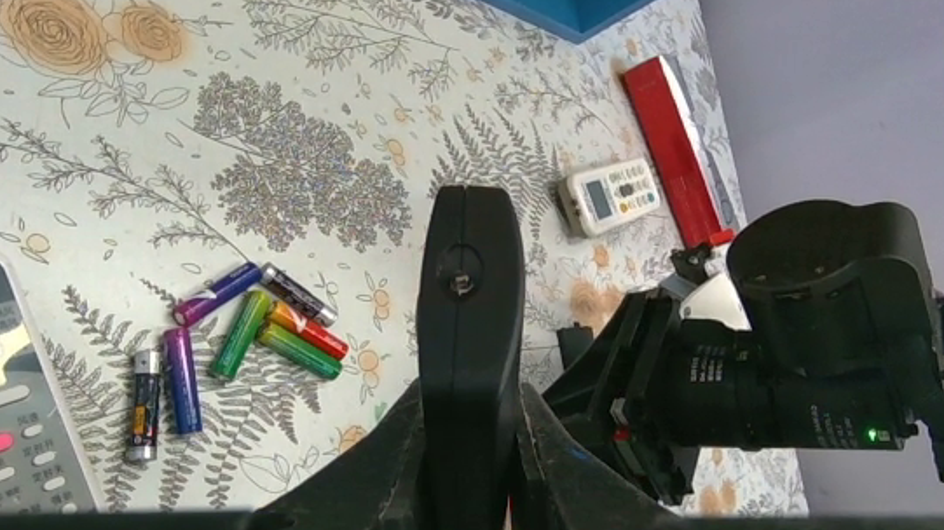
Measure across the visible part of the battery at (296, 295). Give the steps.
Actual span ≈ 4.2 cm
Endpoints: (262, 270), (332, 322)
Span in pixels = √((332 − 262)² + (322 − 270)²) = 87 px
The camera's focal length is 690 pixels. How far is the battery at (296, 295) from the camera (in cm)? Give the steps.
Depth = focal length × actual span / span in pixels = 690 × 4.2 / 87 = 33.3 cm
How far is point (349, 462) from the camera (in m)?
0.095
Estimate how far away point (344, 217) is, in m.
0.364
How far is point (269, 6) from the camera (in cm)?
35.9
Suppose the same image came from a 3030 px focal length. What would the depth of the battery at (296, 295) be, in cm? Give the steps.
Depth = focal length × actual span / span in pixels = 3030 × 4.2 / 87 = 146.3 cm
